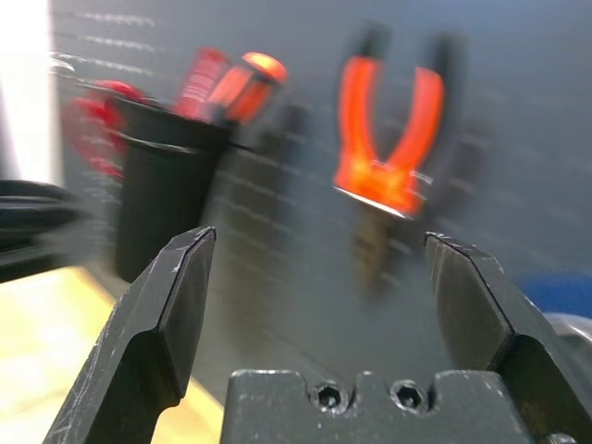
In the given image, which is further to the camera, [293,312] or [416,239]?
[293,312]

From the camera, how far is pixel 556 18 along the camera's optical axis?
0.553ft

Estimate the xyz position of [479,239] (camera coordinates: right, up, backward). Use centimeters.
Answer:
(10.6, -1.1, -20.5)

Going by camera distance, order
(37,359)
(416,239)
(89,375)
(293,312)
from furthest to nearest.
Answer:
(37,359), (293,312), (416,239), (89,375)

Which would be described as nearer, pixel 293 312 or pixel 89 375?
pixel 89 375

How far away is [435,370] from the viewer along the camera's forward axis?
23.4cm

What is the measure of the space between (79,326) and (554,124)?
0.555 meters

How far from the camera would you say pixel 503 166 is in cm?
19.1

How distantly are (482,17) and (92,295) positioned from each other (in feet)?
1.938

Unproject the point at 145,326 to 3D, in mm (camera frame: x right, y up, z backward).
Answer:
(-32, -23, -80)

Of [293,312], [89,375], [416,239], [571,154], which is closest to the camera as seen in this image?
[89,375]

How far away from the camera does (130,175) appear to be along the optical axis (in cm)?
23.5

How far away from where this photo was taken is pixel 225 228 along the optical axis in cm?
35.2

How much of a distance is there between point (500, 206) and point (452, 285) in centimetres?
11.5

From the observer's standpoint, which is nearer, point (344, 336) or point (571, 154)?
point (571, 154)

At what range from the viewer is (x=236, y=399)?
5.8 centimetres

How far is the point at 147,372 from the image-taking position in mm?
83

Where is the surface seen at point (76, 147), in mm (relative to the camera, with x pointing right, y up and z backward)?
(-325, 111, -554)

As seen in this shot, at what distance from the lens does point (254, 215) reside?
1.055 ft

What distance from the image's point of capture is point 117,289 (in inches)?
21.22

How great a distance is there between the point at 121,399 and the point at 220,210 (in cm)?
28.4

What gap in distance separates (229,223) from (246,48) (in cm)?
15.2

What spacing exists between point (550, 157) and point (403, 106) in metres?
0.082
